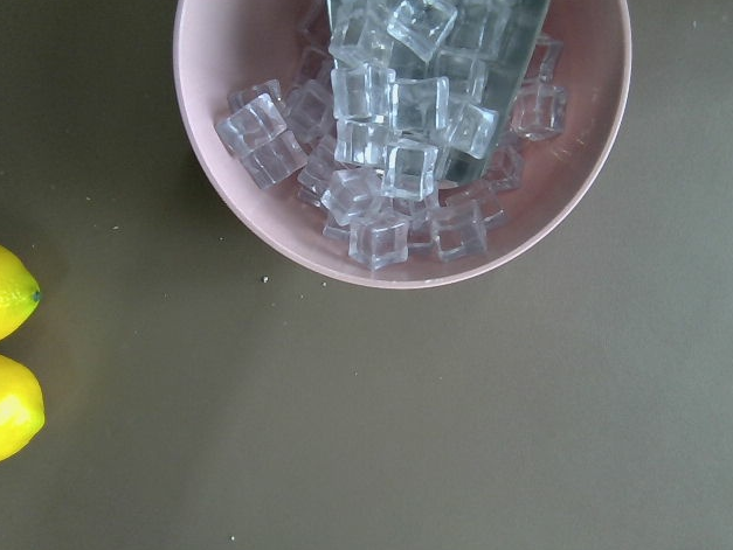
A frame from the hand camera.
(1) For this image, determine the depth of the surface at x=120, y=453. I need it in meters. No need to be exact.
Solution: Around 0.36 meters.
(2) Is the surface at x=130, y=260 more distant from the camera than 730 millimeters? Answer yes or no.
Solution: No.
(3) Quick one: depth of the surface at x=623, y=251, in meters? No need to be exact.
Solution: Looks like 0.34 meters.
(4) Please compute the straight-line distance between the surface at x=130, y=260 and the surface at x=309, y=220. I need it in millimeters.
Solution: Best guess: 130 millimeters.
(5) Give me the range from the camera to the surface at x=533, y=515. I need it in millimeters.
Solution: I'd estimate 362 millimeters.
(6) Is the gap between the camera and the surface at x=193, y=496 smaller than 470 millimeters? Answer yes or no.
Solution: Yes.
